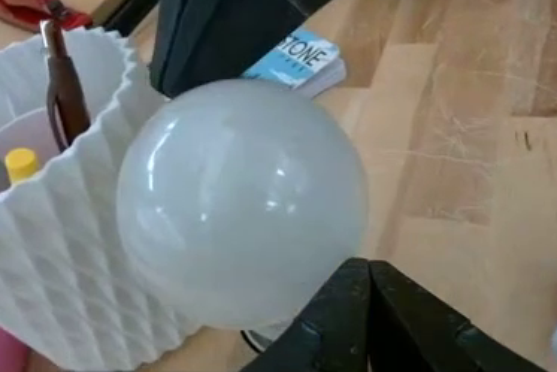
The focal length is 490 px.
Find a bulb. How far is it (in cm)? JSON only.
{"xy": [244, 194], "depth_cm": 10.4}
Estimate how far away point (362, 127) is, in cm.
30.9
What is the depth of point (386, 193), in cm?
26.8
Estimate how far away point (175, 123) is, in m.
0.108
